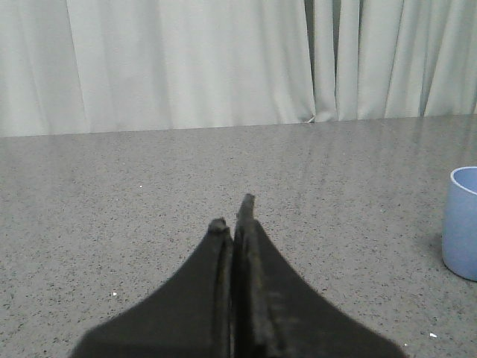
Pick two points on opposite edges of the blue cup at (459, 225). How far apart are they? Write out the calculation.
Physical size ≈ 11.5 cm
Opposite edges: (459, 168), (459, 275)
Size in the image = 275 − 168 = 107 px
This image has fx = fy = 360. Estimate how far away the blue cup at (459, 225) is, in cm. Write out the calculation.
Depth = focal length × physical size / size in the image = 360 × 11.5 / 107 = 38.7 cm
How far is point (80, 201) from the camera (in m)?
0.553
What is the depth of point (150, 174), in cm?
63.6
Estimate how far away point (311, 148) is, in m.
0.735
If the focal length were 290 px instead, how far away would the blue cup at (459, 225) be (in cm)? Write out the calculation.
Depth = focal length × physical size / size in the image = 290 × 11.5 / 107 = 31.2 cm
